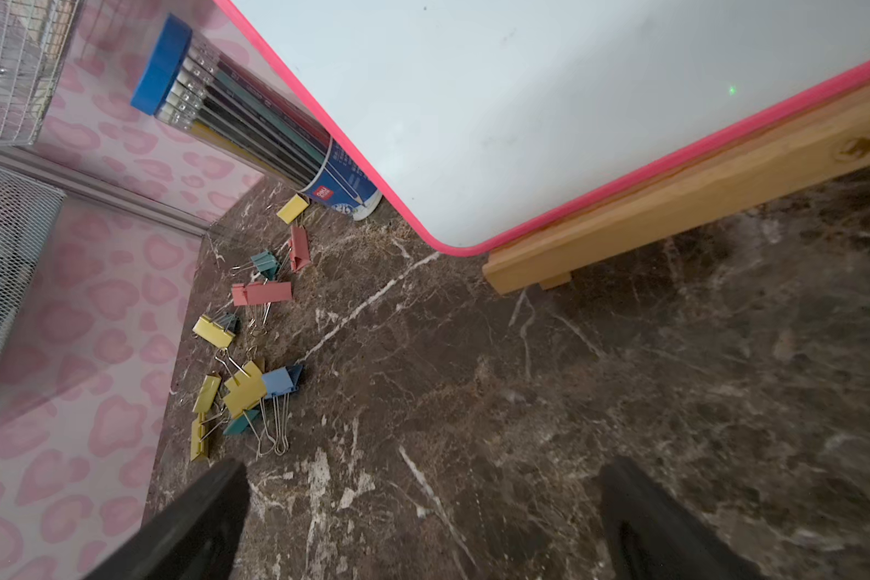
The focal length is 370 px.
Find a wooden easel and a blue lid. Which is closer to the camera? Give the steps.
Wooden easel: at (850, 135), depth ≈ 11.6 cm
Blue lid: at (174, 41), depth ≈ 24.5 cm
Compare the depths: 11.6 < 24.5
Closer: wooden easel
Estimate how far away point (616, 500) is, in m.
0.087
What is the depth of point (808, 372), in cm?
14.7
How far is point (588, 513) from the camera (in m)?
0.183
